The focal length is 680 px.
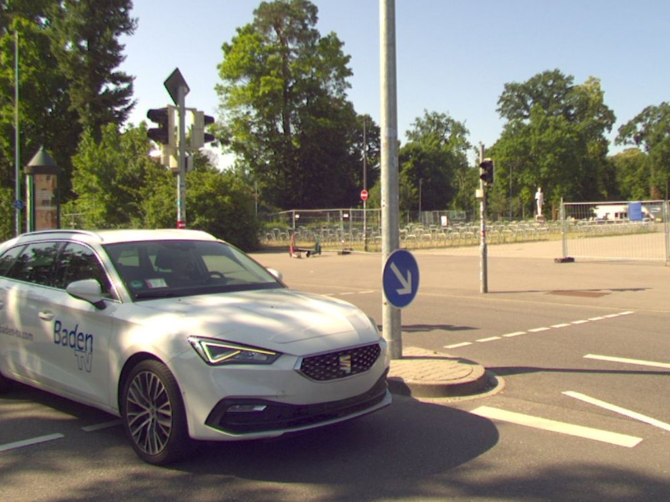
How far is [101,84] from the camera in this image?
4512 cm

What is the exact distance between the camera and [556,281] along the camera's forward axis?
17.7m

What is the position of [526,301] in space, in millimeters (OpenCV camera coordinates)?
(4102, 1037, 14500)

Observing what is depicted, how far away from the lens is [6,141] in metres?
47.5

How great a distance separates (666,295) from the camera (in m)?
14.5

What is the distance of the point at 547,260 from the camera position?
24.1m

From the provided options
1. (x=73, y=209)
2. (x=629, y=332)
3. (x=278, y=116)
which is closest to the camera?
(x=629, y=332)

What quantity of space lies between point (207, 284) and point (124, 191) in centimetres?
3200

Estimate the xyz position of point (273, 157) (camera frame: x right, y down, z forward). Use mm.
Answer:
(-5640, -8341, 61968)

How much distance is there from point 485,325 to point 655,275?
34.3ft

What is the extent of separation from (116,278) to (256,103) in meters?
54.6

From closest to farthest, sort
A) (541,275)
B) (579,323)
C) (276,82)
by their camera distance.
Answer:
1. (579,323)
2. (541,275)
3. (276,82)

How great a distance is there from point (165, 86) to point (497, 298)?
8744mm

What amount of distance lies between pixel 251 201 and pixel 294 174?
98.8 ft

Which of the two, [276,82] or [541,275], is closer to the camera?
[541,275]

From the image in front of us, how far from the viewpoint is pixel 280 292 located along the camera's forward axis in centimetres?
543

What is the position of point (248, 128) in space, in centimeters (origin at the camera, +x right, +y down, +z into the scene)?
(-752, -1038, 5842)

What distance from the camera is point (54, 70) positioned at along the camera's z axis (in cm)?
4711

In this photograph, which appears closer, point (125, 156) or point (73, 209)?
point (125, 156)

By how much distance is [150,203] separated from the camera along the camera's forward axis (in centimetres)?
3362

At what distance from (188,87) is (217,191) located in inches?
910

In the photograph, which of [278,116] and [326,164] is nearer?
[326,164]

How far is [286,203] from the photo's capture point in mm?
60366
